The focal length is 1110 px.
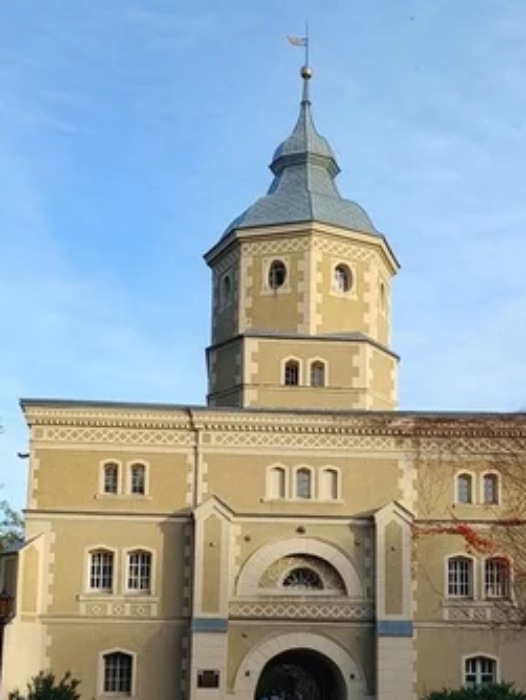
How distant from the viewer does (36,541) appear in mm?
35037

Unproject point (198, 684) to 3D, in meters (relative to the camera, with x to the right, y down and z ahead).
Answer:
(-1.98, 10.06, 32.71)

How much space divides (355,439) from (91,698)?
1177cm

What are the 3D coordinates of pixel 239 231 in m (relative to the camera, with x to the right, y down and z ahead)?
(-0.78, -4.08, 40.17)

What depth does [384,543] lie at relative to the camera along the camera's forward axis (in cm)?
3448

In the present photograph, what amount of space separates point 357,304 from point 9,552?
14.7 m

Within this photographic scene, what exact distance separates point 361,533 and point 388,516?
1.18 metres

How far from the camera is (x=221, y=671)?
3285 cm

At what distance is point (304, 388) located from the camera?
3815 cm

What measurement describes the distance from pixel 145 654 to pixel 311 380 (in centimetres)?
1084

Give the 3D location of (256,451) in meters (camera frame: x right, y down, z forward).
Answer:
(-0.20, 3.33, 36.24)

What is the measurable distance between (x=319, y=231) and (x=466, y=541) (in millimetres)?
12037

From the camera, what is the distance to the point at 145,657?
34201mm

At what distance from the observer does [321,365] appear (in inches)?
1516

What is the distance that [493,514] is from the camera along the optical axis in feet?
117

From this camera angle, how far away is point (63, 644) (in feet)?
113

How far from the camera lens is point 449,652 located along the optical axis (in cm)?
3410

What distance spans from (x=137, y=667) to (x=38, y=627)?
333 cm
